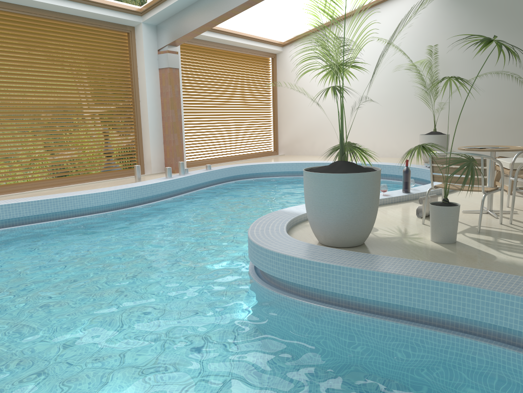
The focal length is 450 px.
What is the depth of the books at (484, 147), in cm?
485.5
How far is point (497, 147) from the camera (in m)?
4.794
